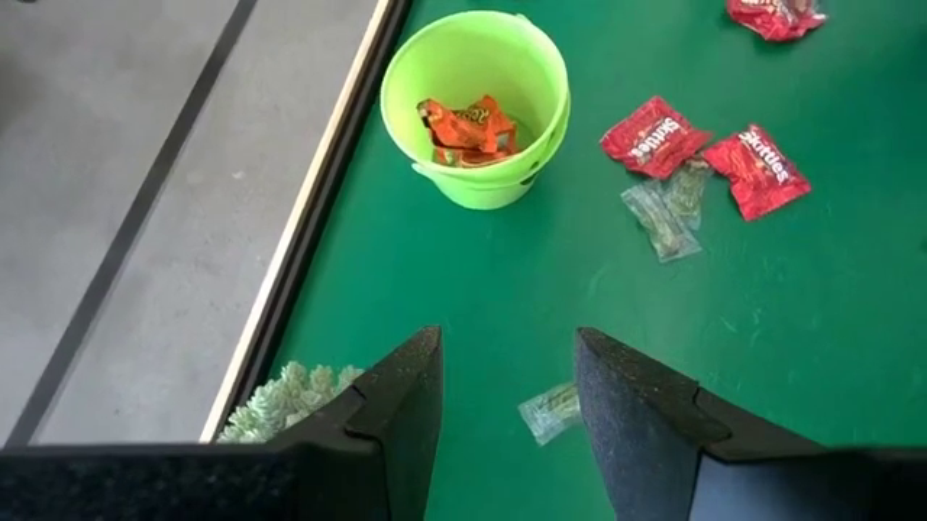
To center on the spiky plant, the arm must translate left.
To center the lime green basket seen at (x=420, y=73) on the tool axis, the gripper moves 0.05 m to the left and 0.07 m up.
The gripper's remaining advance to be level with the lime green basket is 0.35 m.
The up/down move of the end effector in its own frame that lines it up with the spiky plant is 0.14 m down.
